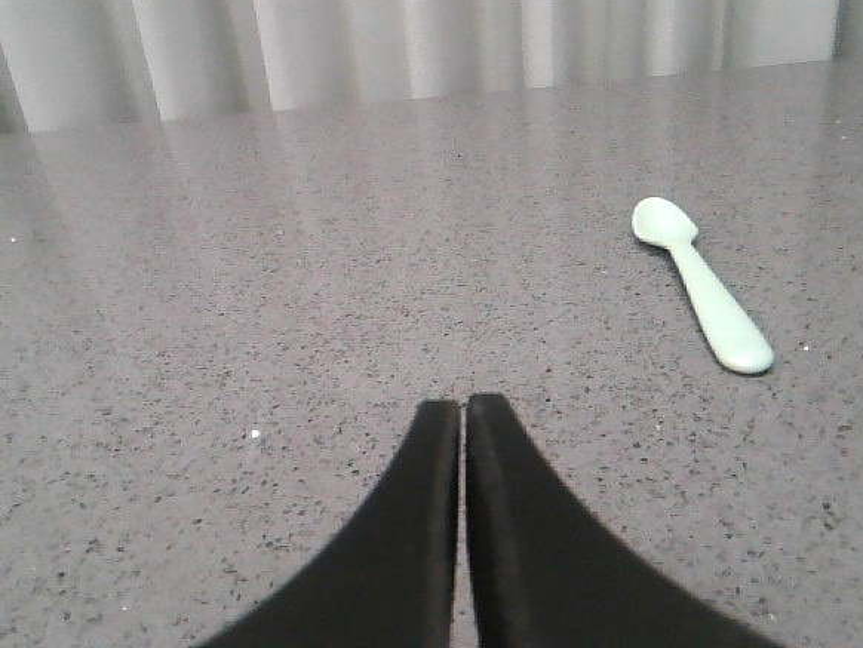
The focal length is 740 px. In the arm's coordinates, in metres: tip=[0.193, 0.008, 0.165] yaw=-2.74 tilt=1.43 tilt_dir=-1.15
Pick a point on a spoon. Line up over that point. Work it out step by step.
Spoon: at (660, 224)
Going straight down, the gripper lands: below the picture
Offset right in the picture ≈ 0.107 m
Offset up in the picture ≈ 0.270 m
Picture right, in the arm's axes = (cos(yaw), sin(yaw)) = (cos(-2.74), sin(-2.74)) = (-0.920, -0.391)
Picture up, in the arm's axes = (-sin(yaw), cos(yaw)) = (0.391, -0.920)
Move = offset right × picture right + offset up × picture up = 0.107 × (-0.920, -0.391) + 0.270 × (0.391, -0.920) = (0.007, -0.290) m
New position = tip + move = (0.193, 0.008) + (0.007, -0.290) = (0.200, -0.282) m
Distance to move = √(0.007² + (-0.290)²) = 0.290 m
Lined up before moving (within 0.02 m)? 0.290 ≥ 0.02, so no
